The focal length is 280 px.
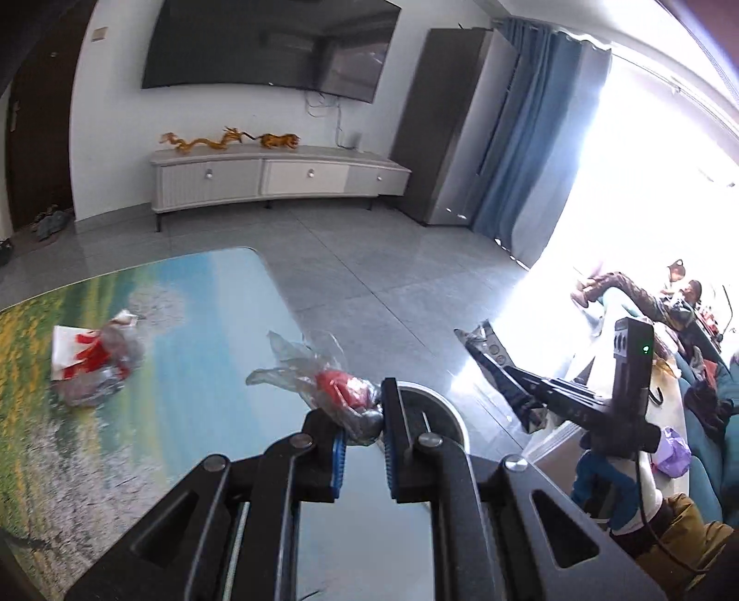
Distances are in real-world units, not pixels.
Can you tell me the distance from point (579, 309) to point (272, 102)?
2.761m

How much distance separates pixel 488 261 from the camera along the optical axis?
199.2 cm

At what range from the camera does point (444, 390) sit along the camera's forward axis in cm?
92.5

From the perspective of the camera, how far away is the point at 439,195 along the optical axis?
1.947m

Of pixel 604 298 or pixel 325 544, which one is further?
pixel 604 298

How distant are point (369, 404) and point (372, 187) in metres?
2.072

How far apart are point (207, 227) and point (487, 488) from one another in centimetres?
166.9

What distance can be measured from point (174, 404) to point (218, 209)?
5.548 ft

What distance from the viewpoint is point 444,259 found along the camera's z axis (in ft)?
5.789

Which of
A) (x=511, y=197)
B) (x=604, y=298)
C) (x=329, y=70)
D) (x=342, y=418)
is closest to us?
(x=342, y=418)

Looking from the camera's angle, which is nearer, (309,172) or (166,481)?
(166,481)

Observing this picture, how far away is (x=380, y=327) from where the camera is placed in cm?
109.7

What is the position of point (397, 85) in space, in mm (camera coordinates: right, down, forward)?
(251, -1791, 1720)

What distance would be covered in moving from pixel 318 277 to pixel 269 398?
1022mm

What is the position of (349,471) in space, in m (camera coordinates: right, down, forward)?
(-0.014, 0.144, 0.227)

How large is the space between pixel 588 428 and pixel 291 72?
6.509 ft

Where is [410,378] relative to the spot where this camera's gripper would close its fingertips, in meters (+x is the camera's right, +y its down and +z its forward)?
(0.153, 0.193, 0.807)

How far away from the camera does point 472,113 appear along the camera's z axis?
155.0 cm

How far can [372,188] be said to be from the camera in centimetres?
195.3

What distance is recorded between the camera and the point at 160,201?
1119 mm

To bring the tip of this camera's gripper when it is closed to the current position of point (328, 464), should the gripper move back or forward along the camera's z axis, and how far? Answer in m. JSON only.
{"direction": "back", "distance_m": 0.058}

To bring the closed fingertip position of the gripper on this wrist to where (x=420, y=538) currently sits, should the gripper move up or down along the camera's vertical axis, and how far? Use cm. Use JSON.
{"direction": "down", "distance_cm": 16.5}

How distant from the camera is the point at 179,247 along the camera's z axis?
3.827 feet

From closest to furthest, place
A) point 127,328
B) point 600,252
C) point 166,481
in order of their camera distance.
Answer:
point 166,481 → point 127,328 → point 600,252

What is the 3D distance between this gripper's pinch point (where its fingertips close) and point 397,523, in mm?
167

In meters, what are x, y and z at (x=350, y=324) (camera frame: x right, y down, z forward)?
(-0.057, 0.049, 1.069)

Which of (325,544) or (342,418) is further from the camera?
(325,544)
